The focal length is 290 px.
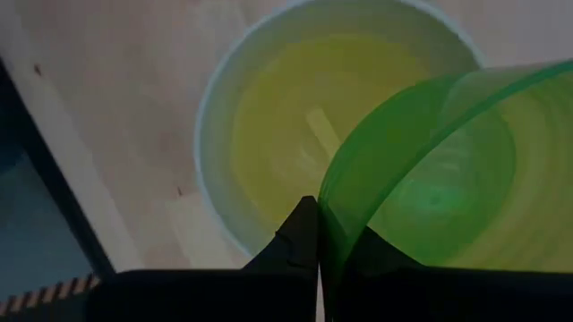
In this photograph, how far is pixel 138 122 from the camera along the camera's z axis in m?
0.262

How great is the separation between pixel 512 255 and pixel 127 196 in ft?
0.981

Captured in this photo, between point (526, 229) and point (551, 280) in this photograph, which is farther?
point (526, 229)

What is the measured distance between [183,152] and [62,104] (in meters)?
0.112

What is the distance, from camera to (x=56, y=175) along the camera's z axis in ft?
0.890

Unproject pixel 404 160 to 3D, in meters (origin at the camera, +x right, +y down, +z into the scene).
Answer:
(0.030, 0.000, 0.074)

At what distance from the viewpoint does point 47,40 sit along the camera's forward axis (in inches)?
9.48

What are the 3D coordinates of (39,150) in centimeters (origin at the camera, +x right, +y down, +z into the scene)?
(-23.0, -1.0, 26.5)

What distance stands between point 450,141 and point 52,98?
309 mm

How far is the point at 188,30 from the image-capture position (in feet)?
0.793

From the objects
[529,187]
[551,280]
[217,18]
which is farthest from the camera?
[217,18]

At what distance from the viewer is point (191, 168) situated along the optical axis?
27.5cm

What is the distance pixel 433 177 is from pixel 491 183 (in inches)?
1.00

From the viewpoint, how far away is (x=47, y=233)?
11.30 inches

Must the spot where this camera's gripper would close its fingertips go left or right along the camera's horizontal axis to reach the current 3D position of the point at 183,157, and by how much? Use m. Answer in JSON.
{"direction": "left", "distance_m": 0.109}

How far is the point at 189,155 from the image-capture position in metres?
0.272

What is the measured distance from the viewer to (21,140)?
0.860ft

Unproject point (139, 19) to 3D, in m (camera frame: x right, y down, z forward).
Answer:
(-0.124, -0.118, 0.238)

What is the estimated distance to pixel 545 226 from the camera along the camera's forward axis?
0.398ft

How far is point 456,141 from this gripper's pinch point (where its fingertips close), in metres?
0.067

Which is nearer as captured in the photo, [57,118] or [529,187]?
[529,187]

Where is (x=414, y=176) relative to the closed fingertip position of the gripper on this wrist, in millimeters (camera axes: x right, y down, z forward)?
(45, -12, 18)

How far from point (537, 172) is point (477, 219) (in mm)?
31

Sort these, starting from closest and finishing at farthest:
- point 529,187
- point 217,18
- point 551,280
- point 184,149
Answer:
1. point 551,280
2. point 529,187
3. point 217,18
4. point 184,149

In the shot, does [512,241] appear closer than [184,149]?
Yes

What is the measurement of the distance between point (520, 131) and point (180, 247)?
291mm

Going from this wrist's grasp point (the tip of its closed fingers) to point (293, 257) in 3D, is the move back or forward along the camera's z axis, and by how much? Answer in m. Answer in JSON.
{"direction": "back", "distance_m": 0.045}
